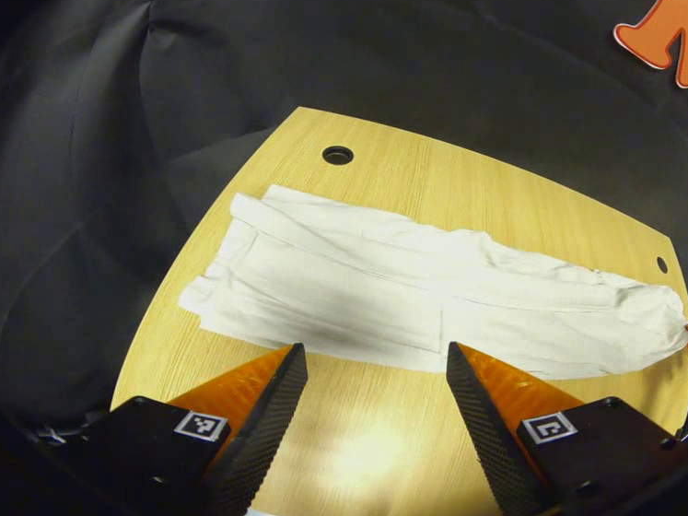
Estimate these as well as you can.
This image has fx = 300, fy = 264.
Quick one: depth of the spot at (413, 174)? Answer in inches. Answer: 17.4
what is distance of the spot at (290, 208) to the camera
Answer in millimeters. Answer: 379
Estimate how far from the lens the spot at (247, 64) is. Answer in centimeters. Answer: 37.4
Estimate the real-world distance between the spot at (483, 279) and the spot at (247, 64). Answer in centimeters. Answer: 53.0
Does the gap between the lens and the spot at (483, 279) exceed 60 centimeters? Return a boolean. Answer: false
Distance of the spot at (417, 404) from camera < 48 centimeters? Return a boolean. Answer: true
